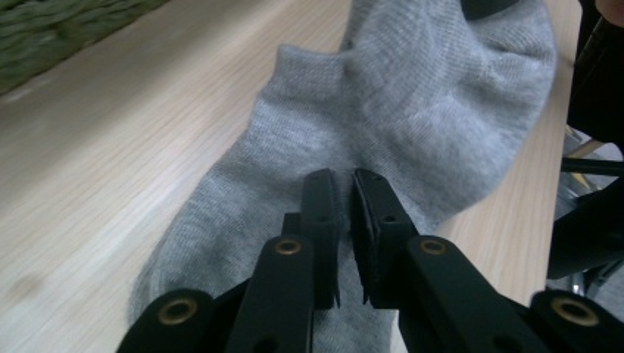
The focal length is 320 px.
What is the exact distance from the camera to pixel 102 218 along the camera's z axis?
0.301ft

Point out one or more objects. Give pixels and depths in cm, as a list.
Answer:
- sock [411, 111]: 11.5 cm

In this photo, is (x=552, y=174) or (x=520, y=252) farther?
(x=552, y=174)

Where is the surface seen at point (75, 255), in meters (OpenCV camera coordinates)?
(-0.065, 0.021, 0.086)

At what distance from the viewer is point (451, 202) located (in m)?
0.106

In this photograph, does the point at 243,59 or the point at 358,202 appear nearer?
the point at 358,202

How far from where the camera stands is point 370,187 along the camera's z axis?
0.294 ft

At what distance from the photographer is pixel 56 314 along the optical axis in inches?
3.15

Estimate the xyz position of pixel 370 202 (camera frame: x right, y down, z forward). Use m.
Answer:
(0.015, 0.007, 0.082)

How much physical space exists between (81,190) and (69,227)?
11 millimetres

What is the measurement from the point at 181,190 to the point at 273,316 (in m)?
0.065

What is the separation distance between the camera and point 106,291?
0.085 m

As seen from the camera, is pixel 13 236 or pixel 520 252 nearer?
pixel 13 236

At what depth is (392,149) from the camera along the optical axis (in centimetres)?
10.4

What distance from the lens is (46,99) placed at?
0.327ft

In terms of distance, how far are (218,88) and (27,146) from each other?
6.1cm

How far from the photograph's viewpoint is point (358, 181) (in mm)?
94

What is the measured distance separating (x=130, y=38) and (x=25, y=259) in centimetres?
8.1
